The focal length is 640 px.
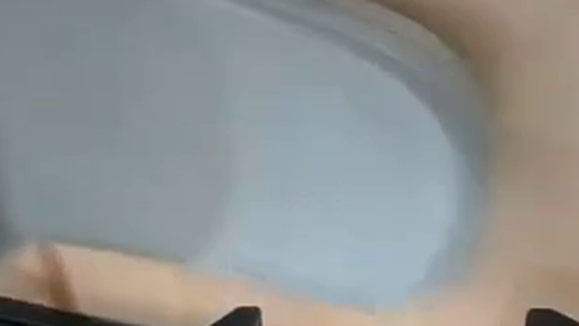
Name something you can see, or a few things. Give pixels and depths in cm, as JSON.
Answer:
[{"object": "grey slide", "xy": [166, 125], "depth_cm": 17.0}]

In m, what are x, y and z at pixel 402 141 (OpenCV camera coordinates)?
(0.027, -0.005, 0.154)

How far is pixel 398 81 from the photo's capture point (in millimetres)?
146

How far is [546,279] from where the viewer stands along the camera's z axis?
184 millimetres

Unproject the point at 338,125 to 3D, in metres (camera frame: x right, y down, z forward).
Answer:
(0.012, -0.009, 0.156)

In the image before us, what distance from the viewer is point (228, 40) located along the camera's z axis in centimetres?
15.1

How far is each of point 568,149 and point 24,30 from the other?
0.140 metres

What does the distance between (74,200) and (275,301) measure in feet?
0.245

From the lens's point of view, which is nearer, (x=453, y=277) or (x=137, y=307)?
(x=453, y=277)

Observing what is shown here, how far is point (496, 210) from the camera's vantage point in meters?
0.176

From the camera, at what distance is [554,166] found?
0.164 metres

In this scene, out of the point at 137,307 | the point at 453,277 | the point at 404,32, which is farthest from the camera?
the point at 137,307

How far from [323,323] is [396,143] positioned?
0.303ft

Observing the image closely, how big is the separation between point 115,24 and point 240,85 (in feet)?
0.106

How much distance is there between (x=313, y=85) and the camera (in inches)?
5.97

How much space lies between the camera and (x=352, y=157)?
6.30 inches

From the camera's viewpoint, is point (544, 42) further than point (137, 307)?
No

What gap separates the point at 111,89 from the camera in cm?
17.0
